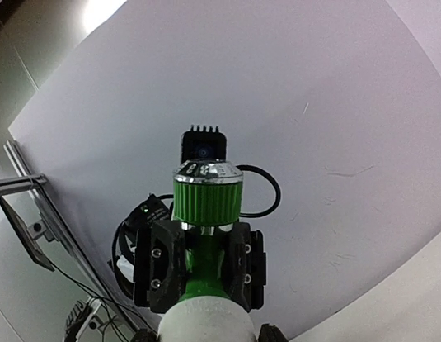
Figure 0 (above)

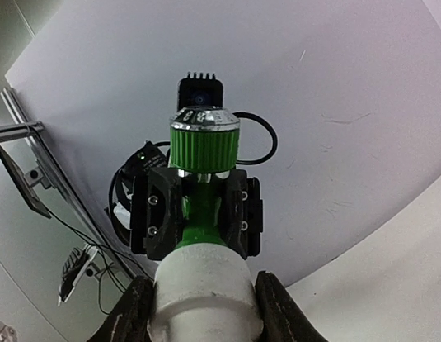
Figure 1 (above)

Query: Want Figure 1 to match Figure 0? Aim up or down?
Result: up
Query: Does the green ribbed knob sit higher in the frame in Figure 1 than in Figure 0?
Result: yes
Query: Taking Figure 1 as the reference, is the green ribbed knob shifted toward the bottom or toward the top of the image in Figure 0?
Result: toward the bottom
